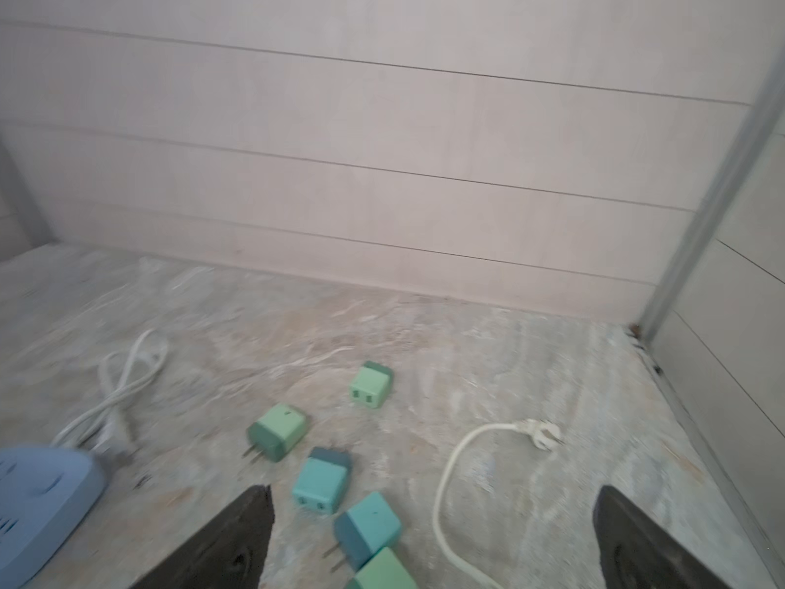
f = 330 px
left or right the teal plug near (321,483)	Left
axial distance tip to the teal plug near (321,483)	14.6 cm
